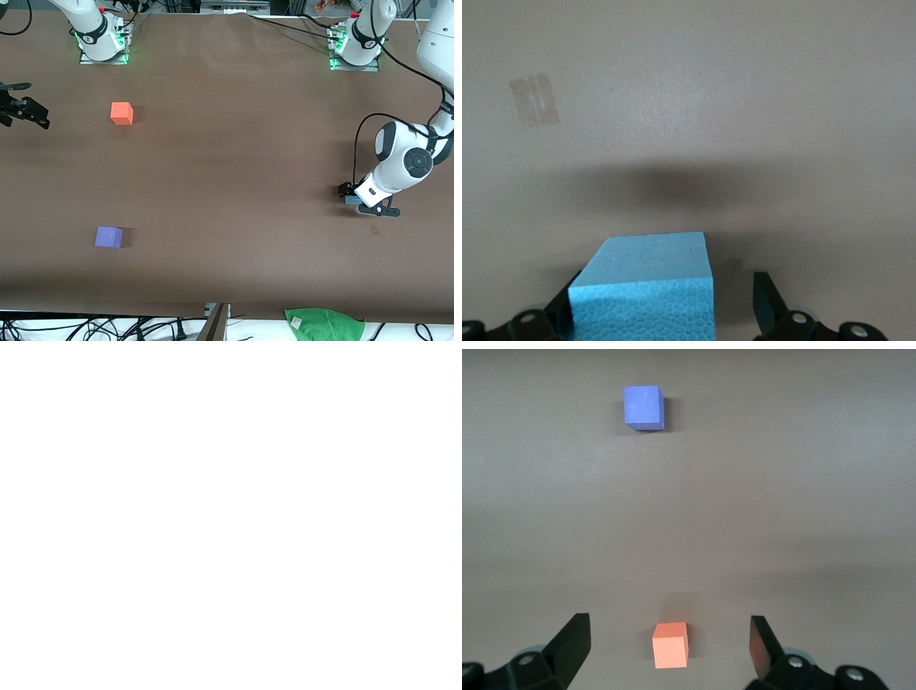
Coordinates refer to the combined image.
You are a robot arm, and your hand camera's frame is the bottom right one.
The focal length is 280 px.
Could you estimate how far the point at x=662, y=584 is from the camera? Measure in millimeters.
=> About 563 mm.
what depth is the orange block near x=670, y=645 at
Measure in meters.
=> Looks like 0.517 m.
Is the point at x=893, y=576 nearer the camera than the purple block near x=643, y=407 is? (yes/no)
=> No.
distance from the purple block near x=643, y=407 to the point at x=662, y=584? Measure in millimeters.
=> That's roughly 339 mm.
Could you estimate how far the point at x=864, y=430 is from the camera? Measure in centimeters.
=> Approximately 50.6 cm.
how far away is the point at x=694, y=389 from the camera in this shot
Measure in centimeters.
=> It's about 51.1 cm away.
